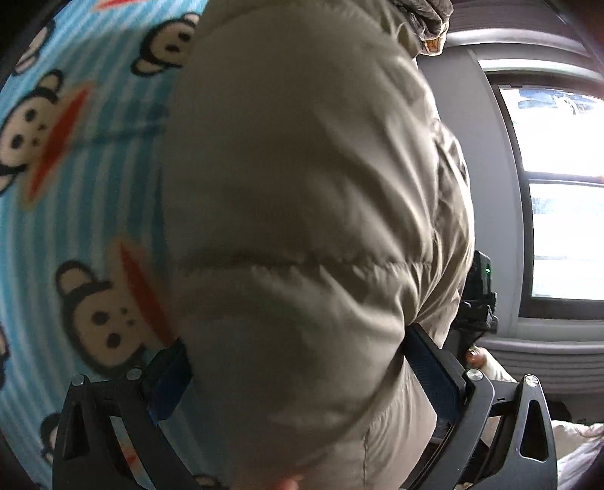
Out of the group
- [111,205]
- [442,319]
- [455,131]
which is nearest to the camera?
[111,205]

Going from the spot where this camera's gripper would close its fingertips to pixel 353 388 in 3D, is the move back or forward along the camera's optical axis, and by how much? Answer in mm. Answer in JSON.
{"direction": "back", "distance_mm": 52}

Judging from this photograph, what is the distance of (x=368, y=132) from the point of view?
0.06 m

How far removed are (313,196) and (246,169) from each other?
22 mm

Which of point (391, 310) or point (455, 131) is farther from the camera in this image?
point (455, 131)

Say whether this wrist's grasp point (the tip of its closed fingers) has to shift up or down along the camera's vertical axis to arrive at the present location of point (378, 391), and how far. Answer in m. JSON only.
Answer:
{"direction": "down", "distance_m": 0.024}

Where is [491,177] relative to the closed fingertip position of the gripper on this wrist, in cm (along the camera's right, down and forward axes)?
(86.9, -40.7, 63.7)

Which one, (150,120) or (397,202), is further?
(150,120)

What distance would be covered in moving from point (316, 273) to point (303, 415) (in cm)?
5.4

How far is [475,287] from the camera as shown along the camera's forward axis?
9.51 inches

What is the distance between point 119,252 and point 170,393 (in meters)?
0.08

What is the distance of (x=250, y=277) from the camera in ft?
0.22

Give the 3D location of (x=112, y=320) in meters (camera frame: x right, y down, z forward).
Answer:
(-0.102, 0.034, 0.090)

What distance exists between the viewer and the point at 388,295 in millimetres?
78

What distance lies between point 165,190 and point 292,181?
0.06m

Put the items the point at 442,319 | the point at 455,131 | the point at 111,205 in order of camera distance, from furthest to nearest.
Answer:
the point at 455,131 → the point at 442,319 → the point at 111,205

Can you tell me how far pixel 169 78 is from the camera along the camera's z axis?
3.81 inches

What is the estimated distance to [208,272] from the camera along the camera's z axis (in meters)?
0.07

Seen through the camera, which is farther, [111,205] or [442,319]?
[442,319]

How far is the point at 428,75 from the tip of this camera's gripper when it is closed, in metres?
1.39

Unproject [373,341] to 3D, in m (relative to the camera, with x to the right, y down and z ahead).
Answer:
(0.025, 0.030, 0.078)

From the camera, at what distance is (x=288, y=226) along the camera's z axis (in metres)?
0.07

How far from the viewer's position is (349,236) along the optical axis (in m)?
0.07

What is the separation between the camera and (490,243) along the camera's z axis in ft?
2.63

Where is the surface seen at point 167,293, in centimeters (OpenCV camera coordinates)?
(-7.7, 2.0, 11.5)

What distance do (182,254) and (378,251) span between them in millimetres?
69

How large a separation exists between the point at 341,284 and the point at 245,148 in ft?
0.17
